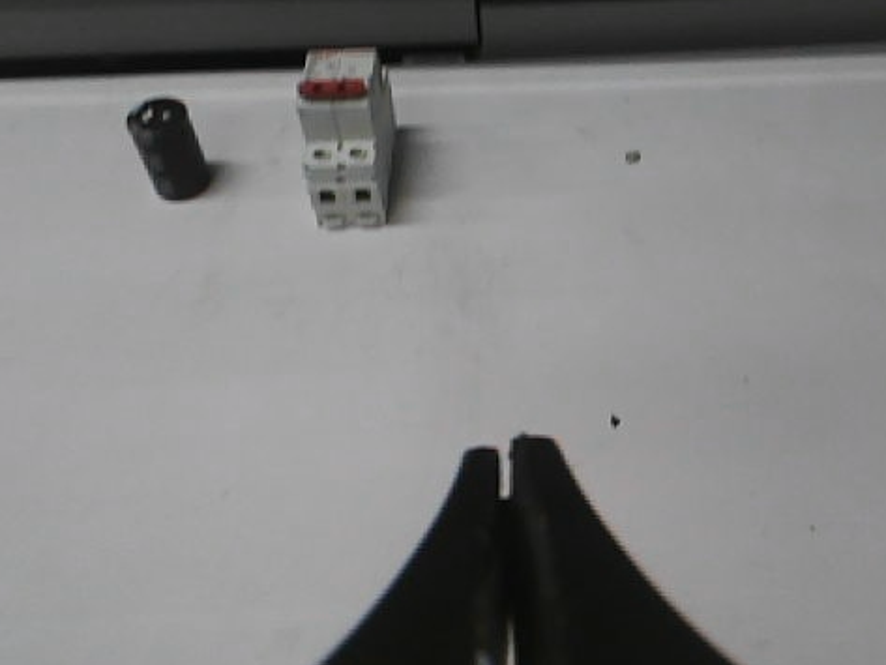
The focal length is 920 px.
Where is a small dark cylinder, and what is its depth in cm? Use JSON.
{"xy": [162, 130], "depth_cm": 45.9}
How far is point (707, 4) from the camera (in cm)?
53.9
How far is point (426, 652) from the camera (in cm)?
7.0
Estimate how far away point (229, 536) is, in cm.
35.6
